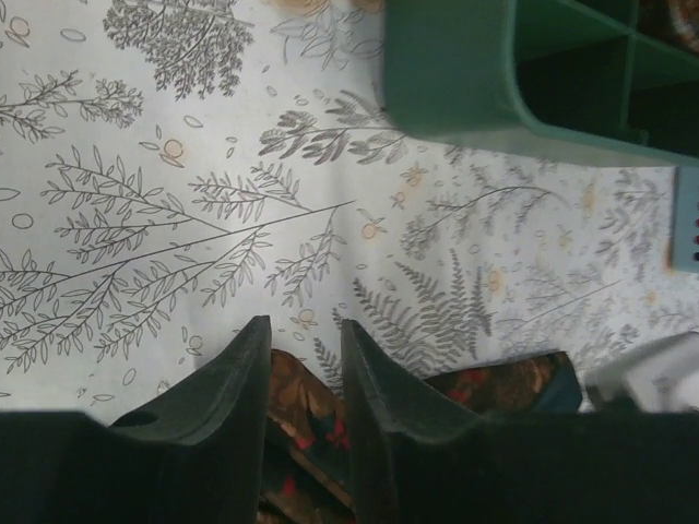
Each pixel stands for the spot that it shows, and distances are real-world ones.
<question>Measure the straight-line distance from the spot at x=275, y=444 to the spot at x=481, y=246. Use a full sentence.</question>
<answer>The straight-line distance between the spot at x=275, y=444 and the spot at x=481, y=246 is 0.175 m.</answer>
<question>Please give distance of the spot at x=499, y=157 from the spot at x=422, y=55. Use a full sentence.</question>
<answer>As the crow flies, the spot at x=499, y=157 to the spot at x=422, y=55 is 0.111 m.</answer>
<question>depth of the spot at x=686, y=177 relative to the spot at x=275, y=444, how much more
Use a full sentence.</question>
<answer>Behind the spot at x=275, y=444, at a greater camera distance, sits the spot at x=686, y=177, by 0.225 m.</answer>
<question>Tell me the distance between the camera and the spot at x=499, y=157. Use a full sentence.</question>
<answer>The depth at the spot at x=499, y=157 is 0.303 m.</answer>
